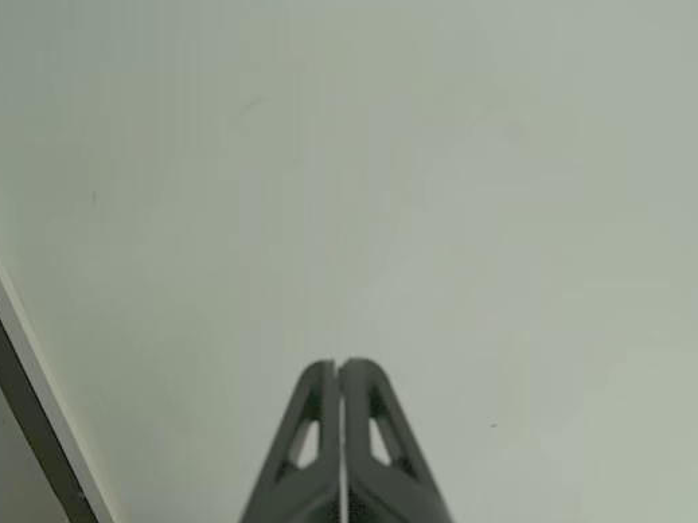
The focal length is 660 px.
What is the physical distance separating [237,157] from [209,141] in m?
0.030

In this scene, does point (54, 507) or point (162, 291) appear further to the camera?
point (54, 507)

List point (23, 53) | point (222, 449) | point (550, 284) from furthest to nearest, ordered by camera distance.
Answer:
point (222, 449)
point (550, 284)
point (23, 53)

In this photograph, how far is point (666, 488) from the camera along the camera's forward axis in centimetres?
83.0

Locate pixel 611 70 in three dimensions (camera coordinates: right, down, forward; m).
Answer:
(0.226, -0.164, 0.591)

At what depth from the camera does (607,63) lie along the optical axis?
0.589 m

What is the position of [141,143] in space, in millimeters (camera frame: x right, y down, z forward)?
(-199, -112, 634)

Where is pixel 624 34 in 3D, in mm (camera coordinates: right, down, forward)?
(231, -190, 577)

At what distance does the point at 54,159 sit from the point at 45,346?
0.790ft

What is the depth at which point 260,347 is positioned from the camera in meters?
0.746

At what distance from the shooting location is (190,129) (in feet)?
2.053

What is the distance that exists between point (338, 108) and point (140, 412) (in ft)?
1.492

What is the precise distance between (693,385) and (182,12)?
665mm

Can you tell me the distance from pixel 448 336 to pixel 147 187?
0.357 metres

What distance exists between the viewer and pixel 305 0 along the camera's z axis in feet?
1.872

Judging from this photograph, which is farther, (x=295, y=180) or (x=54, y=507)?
(x=54, y=507)

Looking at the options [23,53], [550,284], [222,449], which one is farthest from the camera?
[222,449]

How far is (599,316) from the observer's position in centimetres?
71.2

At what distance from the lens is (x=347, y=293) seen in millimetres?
706

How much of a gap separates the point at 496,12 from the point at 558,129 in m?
0.120

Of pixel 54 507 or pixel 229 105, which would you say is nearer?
pixel 229 105

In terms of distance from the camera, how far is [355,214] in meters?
0.663

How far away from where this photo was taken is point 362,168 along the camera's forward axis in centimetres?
64.1
